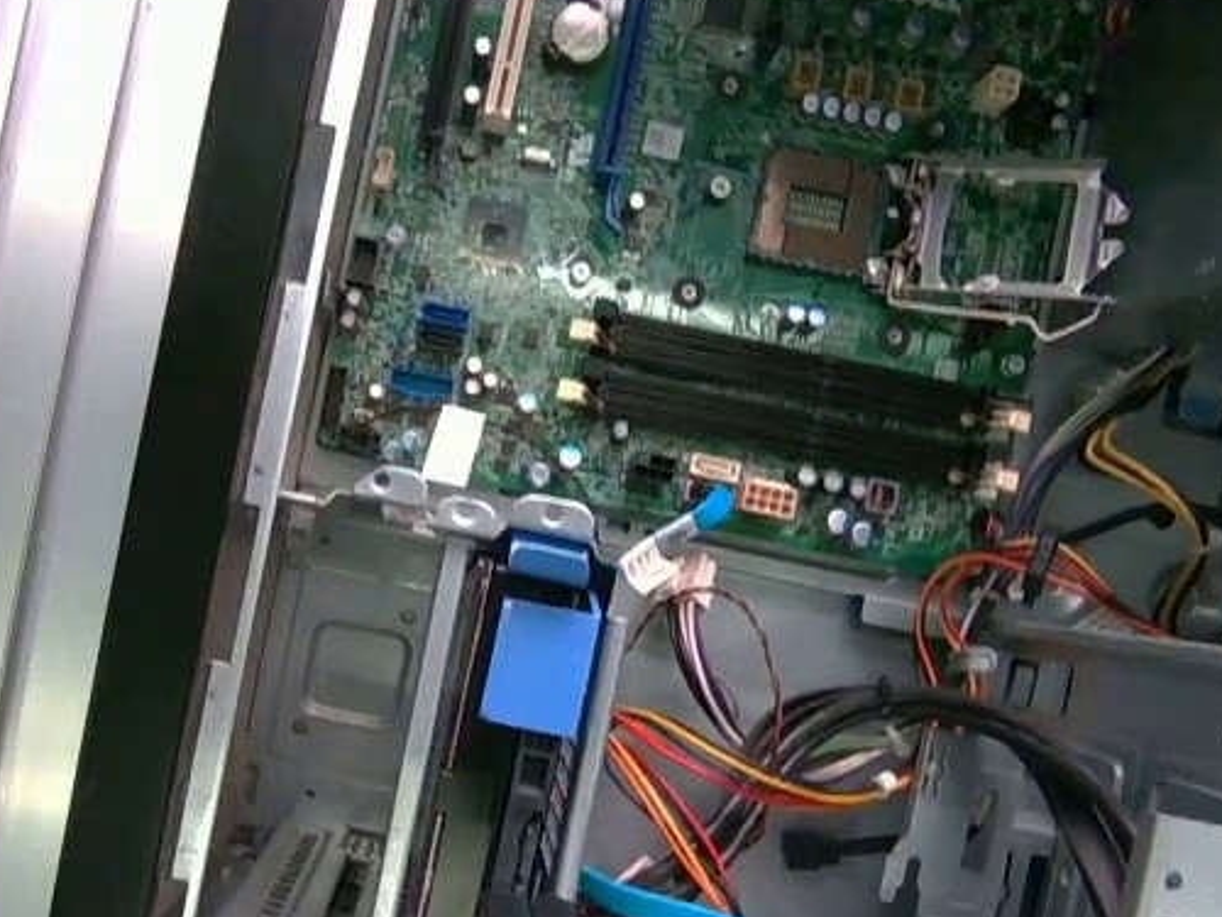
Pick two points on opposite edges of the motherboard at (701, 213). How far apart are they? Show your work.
Real span ≈ 24.5 cm
Endpoints: (369, 151), (1084, 286)
Span in pixels = √((1084 − 369)² + (286 − 151)²) = 728 px
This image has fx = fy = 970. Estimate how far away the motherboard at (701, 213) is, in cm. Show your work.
Distance from the camera = focal length × real span / span in pixels = 970 × 24.5 / 728 = 32.6 cm
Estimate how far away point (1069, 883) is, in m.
0.332
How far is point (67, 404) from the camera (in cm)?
36.0
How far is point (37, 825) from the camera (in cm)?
36.3
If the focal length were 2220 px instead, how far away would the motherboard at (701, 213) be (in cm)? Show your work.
Distance from the camera = focal length × real span / span in pixels = 2220 × 24.5 / 728 = 74.7 cm
